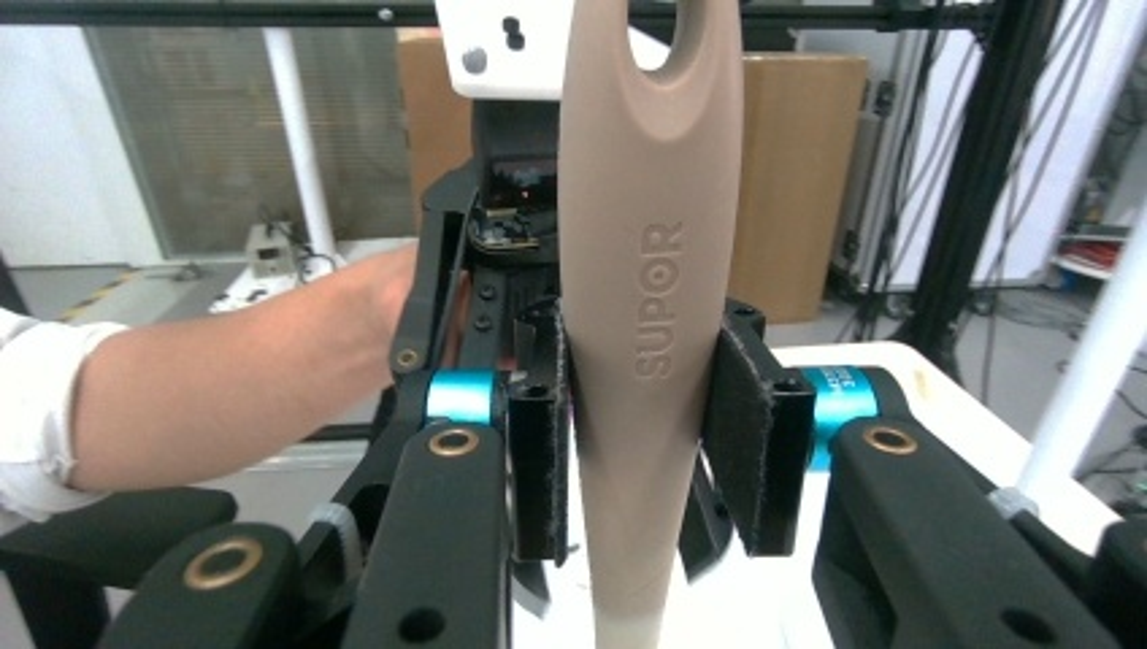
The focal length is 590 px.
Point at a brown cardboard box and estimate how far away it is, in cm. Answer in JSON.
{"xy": [802, 87], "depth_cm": 170.4}
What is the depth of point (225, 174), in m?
2.39
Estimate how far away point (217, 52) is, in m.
2.20
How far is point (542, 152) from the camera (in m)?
0.17
